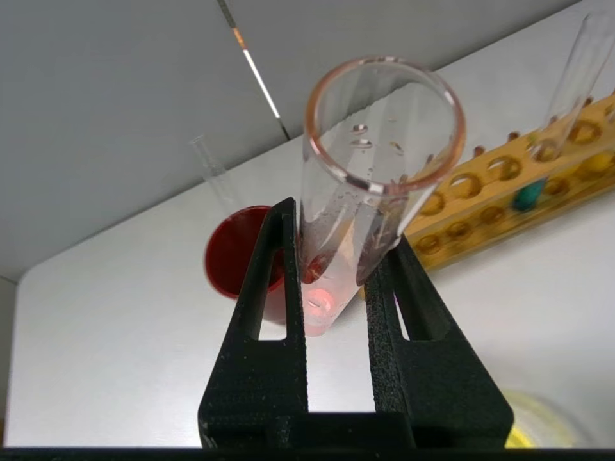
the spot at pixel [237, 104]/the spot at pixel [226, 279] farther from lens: The spot at pixel [237, 104]
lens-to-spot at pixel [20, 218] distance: 45.4 cm
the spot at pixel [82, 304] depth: 47.0 cm
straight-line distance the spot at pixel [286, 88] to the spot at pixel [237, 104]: 5.5 cm
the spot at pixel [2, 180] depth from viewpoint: 41.1 cm
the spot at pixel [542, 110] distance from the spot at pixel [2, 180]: 55.1 cm
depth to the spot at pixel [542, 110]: 41.4 cm
